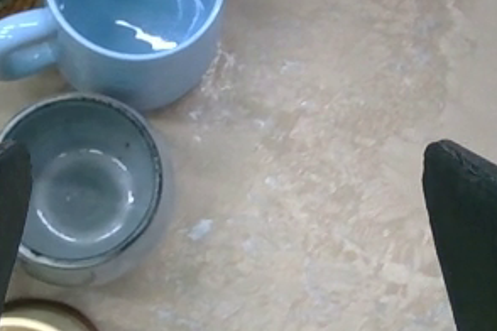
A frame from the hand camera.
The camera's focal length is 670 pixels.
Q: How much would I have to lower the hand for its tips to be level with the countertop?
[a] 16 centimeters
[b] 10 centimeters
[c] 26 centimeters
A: c
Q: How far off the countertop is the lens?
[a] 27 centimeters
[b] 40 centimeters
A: b
